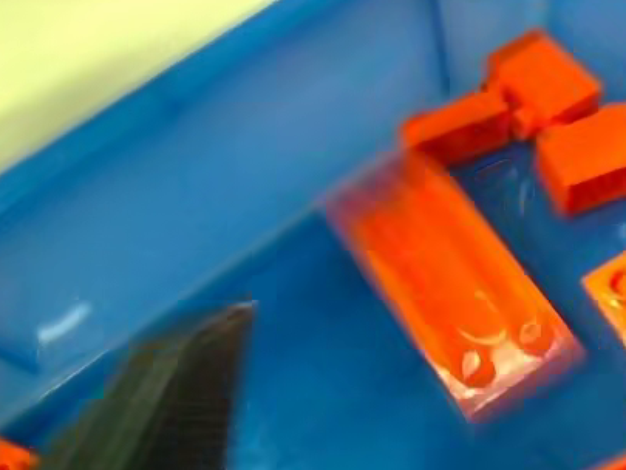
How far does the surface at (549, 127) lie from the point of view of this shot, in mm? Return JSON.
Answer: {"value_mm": 170}
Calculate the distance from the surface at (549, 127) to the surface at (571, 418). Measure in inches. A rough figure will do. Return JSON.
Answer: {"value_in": 3}
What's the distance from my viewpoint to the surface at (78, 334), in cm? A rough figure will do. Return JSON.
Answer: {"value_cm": 18}
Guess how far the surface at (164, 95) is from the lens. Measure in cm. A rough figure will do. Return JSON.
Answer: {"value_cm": 15}
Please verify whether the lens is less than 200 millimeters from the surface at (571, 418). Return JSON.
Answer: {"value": true}
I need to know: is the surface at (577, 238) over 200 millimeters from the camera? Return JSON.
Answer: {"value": false}
